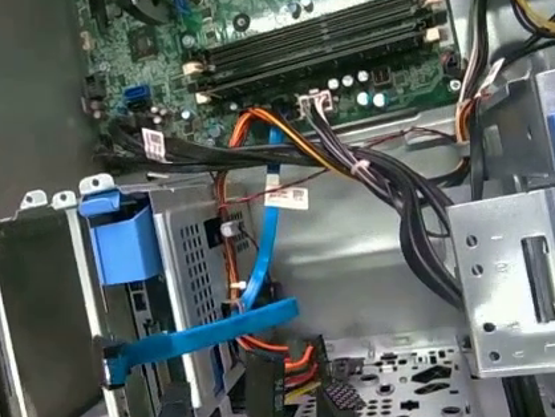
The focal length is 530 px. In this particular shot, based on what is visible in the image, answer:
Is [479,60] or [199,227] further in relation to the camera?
[479,60]

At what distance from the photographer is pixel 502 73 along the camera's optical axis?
32.7 cm

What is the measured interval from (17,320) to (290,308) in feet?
0.460

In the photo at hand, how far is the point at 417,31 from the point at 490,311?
7.37 inches

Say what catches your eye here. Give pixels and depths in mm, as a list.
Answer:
- black plug (266, 391): 181 mm

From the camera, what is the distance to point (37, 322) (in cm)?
27.0

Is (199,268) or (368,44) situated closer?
(199,268)

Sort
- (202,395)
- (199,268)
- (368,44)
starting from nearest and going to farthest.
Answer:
(202,395), (199,268), (368,44)

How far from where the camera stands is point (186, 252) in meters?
0.252

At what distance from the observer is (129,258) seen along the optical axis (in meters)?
0.223

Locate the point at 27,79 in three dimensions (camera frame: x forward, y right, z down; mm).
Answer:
(296, -148, -77)

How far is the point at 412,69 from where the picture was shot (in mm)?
327

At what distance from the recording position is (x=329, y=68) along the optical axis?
0.329 metres

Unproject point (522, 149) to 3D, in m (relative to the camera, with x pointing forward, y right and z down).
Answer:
(0.220, 0.097, -0.024)

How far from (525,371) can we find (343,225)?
18.4cm

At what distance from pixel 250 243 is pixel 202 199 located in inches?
2.31

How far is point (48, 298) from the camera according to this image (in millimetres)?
285

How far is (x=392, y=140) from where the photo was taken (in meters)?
0.342
